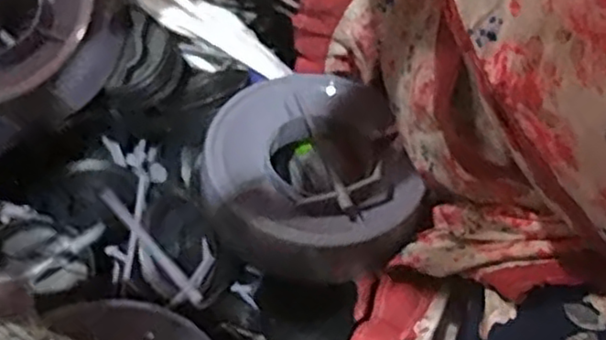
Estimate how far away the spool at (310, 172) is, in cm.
46.7
